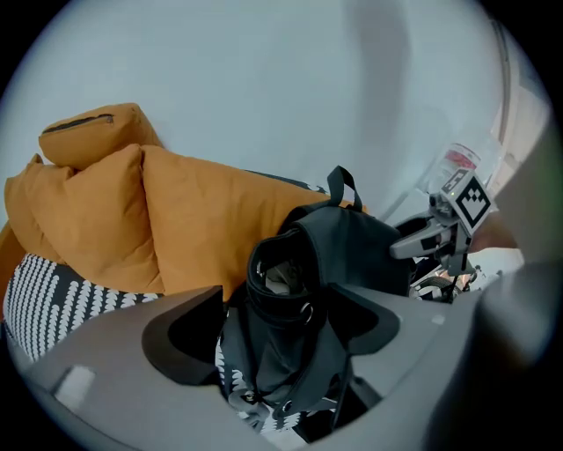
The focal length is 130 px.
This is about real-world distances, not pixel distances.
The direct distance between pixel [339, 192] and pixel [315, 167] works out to 0.28 meters.
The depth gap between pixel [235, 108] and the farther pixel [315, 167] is 0.16 meters.
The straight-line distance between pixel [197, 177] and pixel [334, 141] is 0.37 meters.
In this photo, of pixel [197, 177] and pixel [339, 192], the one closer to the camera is pixel [339, 192].
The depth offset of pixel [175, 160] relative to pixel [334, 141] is -0.17 meters.
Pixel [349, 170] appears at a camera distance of 0.42 meters.
